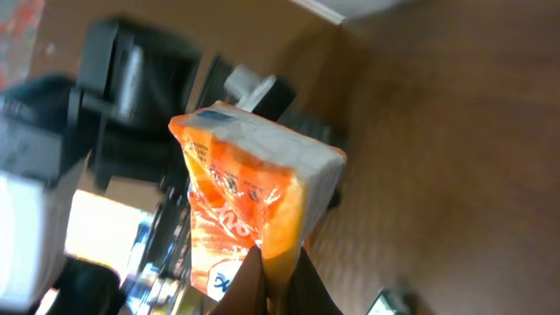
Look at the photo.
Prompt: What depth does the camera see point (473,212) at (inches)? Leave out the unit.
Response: 10.2

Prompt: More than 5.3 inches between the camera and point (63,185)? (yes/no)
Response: Yes.

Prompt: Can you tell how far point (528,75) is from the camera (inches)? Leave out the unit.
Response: 10.1

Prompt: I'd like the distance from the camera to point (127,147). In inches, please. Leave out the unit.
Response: 8.4

